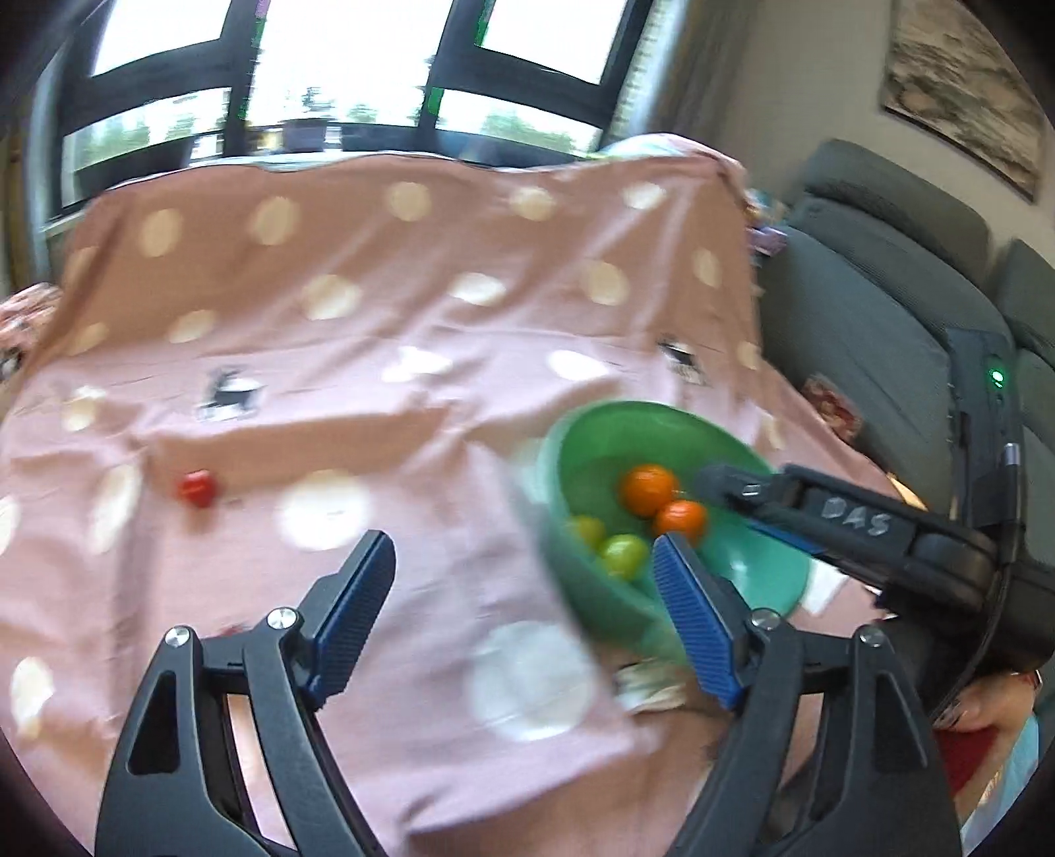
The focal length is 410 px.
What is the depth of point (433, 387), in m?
0.343
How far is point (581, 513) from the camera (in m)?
0.301
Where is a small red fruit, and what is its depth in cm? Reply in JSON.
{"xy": [196, 488], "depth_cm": 21.6}
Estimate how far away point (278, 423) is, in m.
0.267
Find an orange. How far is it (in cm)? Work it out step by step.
Pixel: (648, 490)
Opposite edges: (626, 509), (667, 469)
Apparent size = sqrt((667 - 626)^2 + (509 - 469)^2) = 57 px
Actual size: about 4.5 cm
Depth = focal length * actual size / apparent size = 410 * 4.5 / 57 = 32.4 cm
